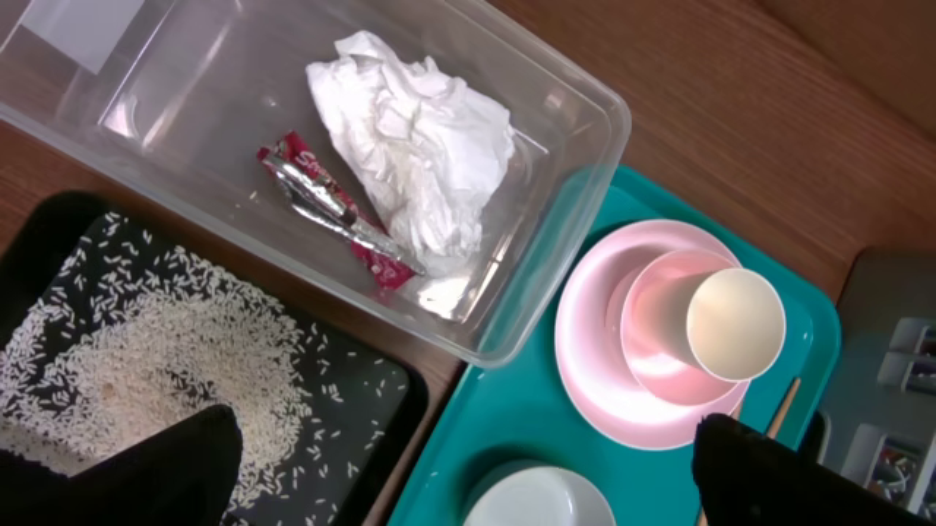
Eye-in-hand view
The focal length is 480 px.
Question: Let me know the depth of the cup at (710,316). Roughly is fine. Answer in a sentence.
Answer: The depth is 33 cm.

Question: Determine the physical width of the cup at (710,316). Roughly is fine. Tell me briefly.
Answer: The cup at (710,316): about 7 cm.

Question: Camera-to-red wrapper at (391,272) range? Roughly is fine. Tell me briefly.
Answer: About 34 cm.

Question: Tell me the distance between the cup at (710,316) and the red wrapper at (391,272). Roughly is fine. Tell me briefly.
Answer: Just about 23 cm.

